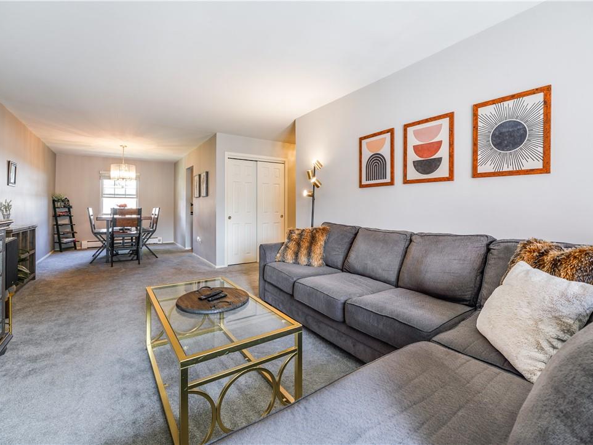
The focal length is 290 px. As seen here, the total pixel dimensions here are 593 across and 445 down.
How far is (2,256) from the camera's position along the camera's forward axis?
208 cm

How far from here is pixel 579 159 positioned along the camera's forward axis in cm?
181

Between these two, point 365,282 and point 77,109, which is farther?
point 77,109

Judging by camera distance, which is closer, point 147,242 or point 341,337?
point 341,337

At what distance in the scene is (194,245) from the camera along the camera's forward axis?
6.56 m

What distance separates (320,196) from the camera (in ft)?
12.9

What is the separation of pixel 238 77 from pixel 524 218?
9.33 feet

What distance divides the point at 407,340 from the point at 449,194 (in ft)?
4.77

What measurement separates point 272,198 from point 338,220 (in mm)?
2228

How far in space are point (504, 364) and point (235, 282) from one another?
3300 millimetres

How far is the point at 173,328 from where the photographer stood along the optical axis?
4.99ft

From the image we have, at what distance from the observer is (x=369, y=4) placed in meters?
1.91

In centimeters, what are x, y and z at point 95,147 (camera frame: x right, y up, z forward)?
(-431, 161, 621)

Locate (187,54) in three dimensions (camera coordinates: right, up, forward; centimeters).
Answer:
(-96, 148, 254)

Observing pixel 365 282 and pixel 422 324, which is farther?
pixel 365 282

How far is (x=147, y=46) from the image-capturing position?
7.92ft

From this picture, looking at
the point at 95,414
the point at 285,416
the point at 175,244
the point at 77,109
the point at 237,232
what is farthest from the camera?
the point at 175,244

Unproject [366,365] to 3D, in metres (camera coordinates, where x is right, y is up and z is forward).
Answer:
(0.28, -0.56, 1.12)

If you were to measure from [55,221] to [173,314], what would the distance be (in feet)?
22.8

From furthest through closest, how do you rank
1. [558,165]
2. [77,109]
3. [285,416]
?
[77,109] → [558,165] → [285,416]

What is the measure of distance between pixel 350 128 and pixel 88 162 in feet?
23.4

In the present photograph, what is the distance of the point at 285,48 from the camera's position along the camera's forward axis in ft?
8.02

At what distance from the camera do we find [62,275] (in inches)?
172
